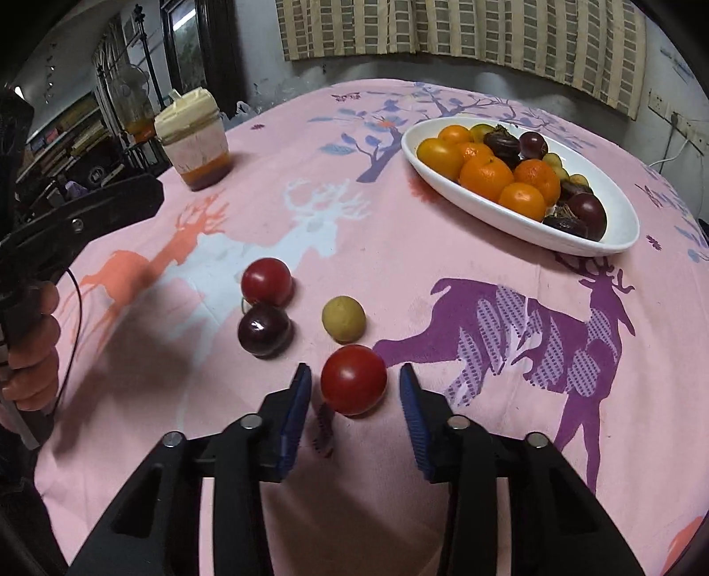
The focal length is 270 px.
Tell me the coordinates of the lidded cup in the camera's frame of reference, where the axes are x right, y down, z forward, in m.
(-0.178, -0.181, 0.223)
Assuming the axes x right, y down, z forward, what is the location of the dark cherry in m relative to the camera?
(-0.045, 0.014, 0.128)
